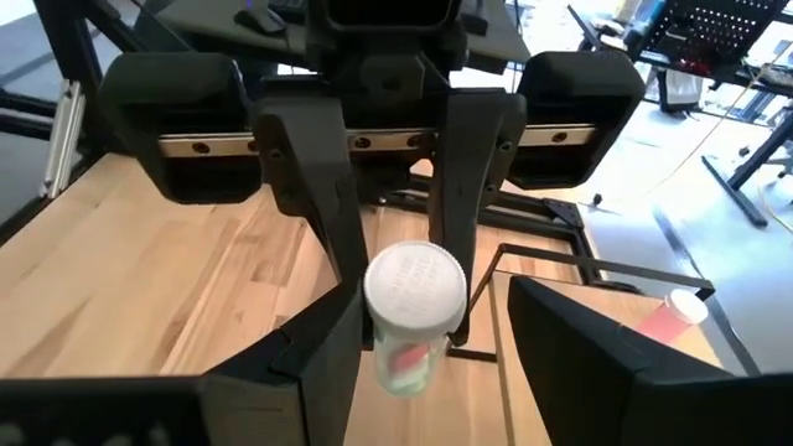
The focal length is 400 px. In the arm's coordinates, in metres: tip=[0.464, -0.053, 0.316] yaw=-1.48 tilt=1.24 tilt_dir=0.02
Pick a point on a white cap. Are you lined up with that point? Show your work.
White cap: at (414, 279)
Spot straight below the gripper: (443, 291)
Offset right in the picture ≈ -0.010 m
Offset up in the picture ≈ -0.004 m
Picture right, in the arm's axes = (cos(yaw), sin(yaw)) = (cos(-1.48), sin(-1.48)) = (0.091, -0.996)
Picture up, in the arm's axes = (-sin(yaw), cos(yaw)) = (0.996, 0.091)
Move = offset right × picture right + offset up × picture up = -0.010 × (0.091, -0.996) + (-0.004) × (0.996, 0.091) = (-0.005, 0.010) m
New position = tip + move = (0.464, -0.053) + (-0.005, 0.010) = (0.459, -0.043) m
Length of the move = √((-0.005)² + 0.010²) = 0.011 m
Lined up (within 0.02 m)? 0.011 < 0.02, so yes
